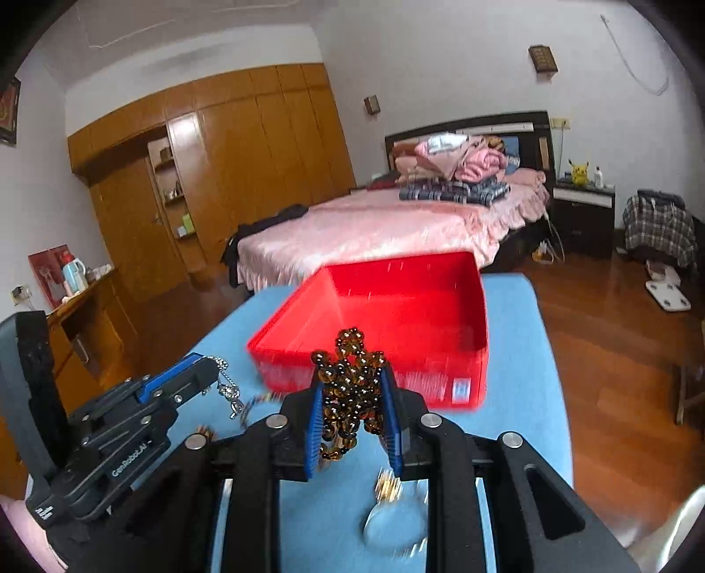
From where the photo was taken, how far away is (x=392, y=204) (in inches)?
56.89

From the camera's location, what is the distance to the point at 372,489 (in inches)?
6.84

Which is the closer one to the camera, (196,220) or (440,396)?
(440,396)

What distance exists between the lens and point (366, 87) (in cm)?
259.4

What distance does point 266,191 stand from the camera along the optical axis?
3.05m

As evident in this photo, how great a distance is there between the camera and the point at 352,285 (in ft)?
1.50

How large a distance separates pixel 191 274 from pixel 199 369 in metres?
3.42

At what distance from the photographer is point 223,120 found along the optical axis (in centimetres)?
243.6

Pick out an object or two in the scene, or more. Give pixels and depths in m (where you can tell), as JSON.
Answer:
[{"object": "amber bead necklace", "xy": [350, 388]}, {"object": "red box", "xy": [387, 309], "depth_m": 0.408}]

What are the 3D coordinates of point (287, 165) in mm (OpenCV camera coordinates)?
(-831, -1732, 3094)

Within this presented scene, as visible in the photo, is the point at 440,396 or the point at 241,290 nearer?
the point at 440,396

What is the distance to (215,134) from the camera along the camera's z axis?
2.44 m

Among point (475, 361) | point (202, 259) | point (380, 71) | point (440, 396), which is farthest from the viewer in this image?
point (202, 259)

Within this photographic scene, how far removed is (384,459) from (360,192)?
2536 millimetres

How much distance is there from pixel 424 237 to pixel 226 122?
301.7 centimetres

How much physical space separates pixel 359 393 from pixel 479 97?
265.9 centimetres

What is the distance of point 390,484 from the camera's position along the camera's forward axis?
6.78 inches

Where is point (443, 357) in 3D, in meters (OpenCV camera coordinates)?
(0.069, 0.043, 0.196)
